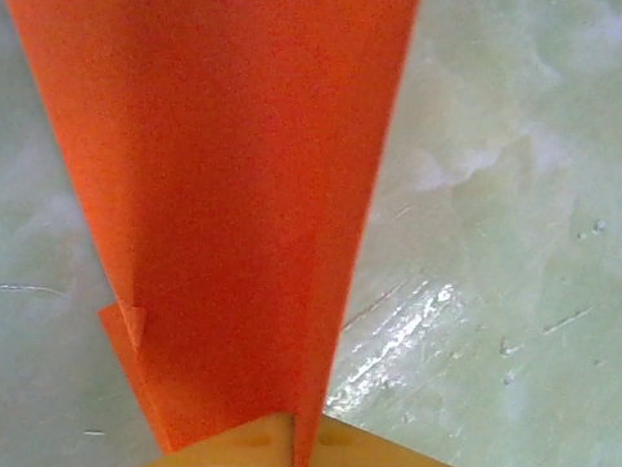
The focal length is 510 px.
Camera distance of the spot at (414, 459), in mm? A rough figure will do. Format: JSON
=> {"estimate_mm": 71}
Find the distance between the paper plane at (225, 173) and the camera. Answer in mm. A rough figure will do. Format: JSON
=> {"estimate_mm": 95}
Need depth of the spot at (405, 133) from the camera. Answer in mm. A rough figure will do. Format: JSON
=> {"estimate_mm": 107}
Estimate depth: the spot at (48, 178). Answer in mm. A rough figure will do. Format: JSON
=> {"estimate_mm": 85}
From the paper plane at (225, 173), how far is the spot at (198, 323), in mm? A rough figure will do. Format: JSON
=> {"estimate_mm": 28}
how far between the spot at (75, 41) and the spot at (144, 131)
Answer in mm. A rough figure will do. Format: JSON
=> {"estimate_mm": 19}
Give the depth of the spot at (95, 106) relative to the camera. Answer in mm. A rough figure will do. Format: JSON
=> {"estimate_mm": 87}
